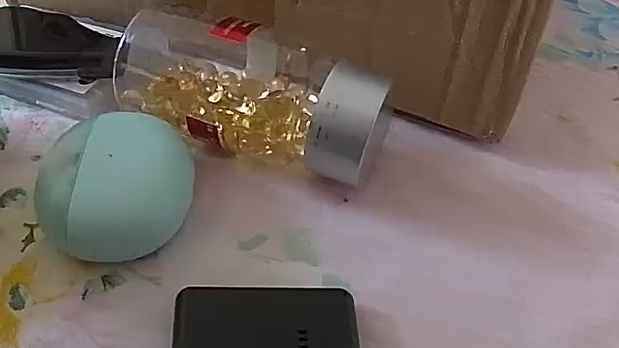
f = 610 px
1. Given the teal egg-shaped case @ (115,189), is the capsule-filled bottle left or right of it in the image?
(a) left
(b) right
b
2. Is the teal egg-shaped case @ (115,189) narrow enough to fit between gripper fingers opened all the way to 10 centimeters?
(a) Yes
(b) No
a
3. Is the black oval case @ (24,42) down or up from the capsule-filled bottle, going by the image?
(a) down
(b) up
b
